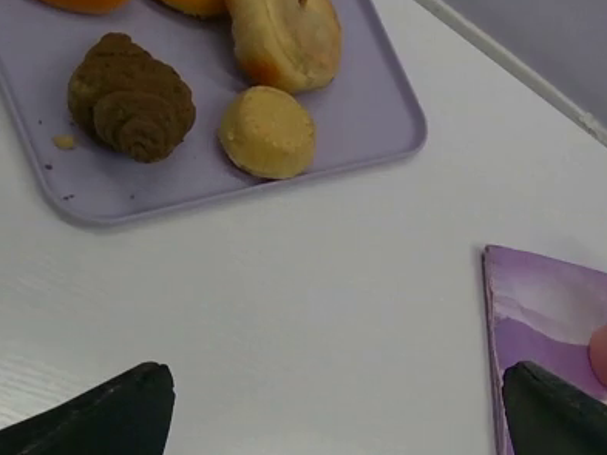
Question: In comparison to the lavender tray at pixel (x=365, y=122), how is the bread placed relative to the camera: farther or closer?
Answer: Closer.

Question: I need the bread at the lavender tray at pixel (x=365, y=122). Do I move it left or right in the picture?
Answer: Right.

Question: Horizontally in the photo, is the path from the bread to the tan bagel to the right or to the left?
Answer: Right.

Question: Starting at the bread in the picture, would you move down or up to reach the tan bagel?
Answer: Up.

